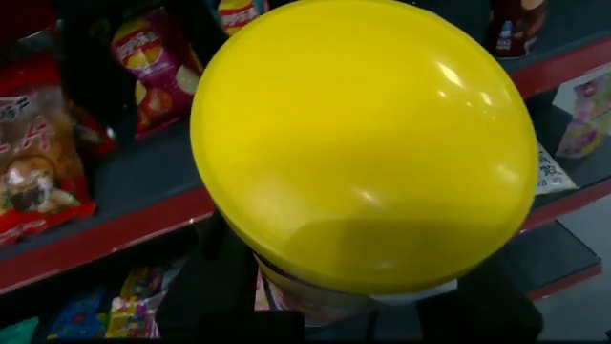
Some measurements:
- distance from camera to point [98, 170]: 49.1 centimeters
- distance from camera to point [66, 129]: 45.3 centimeters
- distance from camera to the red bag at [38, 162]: 41.1 centimeters
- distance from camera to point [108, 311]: 79.0 centimeters
